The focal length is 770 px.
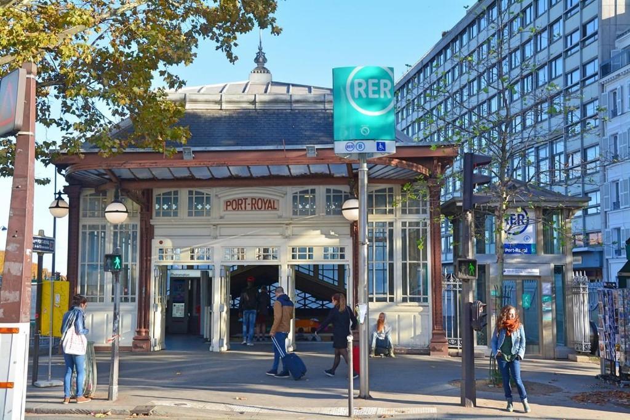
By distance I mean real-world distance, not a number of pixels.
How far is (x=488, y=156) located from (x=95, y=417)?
7.11 meters

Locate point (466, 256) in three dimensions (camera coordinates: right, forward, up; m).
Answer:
(2.50, 12.73, -0.77)

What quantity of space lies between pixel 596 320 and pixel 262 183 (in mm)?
11513

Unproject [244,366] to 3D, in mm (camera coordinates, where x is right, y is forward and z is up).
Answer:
(-1465, 16062, -3250)

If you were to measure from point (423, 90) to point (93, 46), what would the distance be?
6.39m

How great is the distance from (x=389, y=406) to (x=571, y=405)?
9.30 feet

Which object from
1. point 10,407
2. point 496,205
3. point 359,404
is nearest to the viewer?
point 10,407

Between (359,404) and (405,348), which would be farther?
(405,348)

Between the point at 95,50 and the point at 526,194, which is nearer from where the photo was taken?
the point at 95,50

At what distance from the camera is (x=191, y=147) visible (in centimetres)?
1655

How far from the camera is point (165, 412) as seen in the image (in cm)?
1120

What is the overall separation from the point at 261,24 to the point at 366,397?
8.20 m

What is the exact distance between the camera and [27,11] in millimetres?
14273

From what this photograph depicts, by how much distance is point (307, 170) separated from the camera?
57.6 ft

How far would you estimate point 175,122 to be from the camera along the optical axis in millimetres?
15297

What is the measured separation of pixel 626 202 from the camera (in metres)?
47.7

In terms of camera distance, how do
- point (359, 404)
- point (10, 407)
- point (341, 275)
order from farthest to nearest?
point (341, 275)
point (359, 404)
point (10, 407)

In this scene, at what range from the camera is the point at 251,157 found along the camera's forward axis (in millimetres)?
16578

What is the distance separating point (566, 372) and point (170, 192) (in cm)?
991

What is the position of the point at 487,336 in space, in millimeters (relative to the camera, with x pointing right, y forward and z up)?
(4050, 18125, -2975)

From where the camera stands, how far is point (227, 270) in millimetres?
18812

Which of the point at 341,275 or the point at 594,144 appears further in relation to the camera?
the point at 594,144

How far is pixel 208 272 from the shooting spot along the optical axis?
73.0 ft
